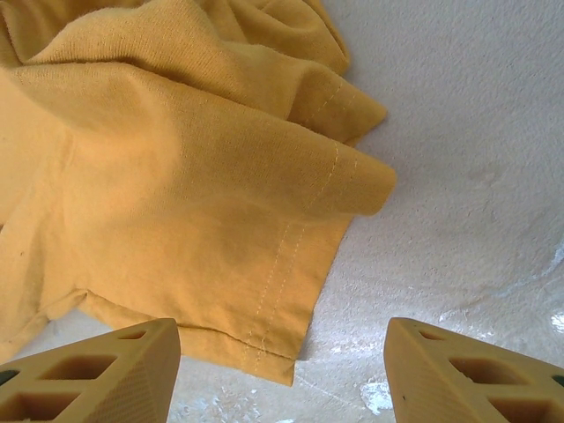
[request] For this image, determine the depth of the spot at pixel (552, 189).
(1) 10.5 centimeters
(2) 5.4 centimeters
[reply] 1
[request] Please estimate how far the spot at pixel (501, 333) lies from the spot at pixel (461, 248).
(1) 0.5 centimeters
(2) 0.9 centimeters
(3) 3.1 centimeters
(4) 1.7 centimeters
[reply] 3
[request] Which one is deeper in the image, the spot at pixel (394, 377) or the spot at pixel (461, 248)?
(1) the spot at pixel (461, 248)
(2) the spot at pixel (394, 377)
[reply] 1
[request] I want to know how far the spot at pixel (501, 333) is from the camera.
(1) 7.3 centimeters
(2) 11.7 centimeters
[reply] 2
